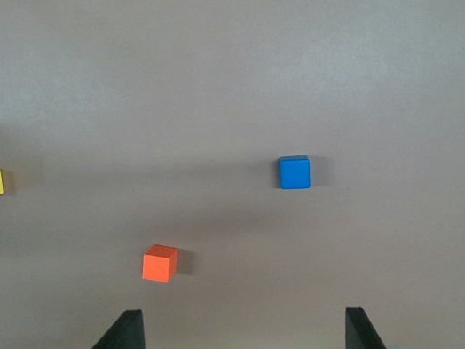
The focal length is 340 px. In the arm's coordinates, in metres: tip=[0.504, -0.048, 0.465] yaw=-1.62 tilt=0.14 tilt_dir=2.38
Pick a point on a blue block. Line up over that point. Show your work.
Blue block: at (294, 172)
Where the gripper would land: (281, 169)
Offset right in the picture ≈ 0.021 m
Offset up in the picture ≈ -0.006 m
Picture right, in the arm's axes = (cos(yaw), sin(yaw)) = (cos(-1.62), sin(-1.62)) = (-0.049, -0.999)
Picture up, in the arm's axes = (-sin(yaw), cos(yaw)) = (0.999, -0.049)
Move = offset right × picture right + offset up × picture up = 0.021 × (-0.049, -0.999) + (-0.006) × (0.999, -0.049) = (-0.007, -0.021) m
New position = tip + move = (0.504, -0.048) + (-0.007, -0.021) = (0.497, -0.069) m
Length of the move = √((-0.007)² + (-0.021)²) = 0.022 m
Already lined up (within 0.02 m)? 0.022 ≥ 0.02, so no
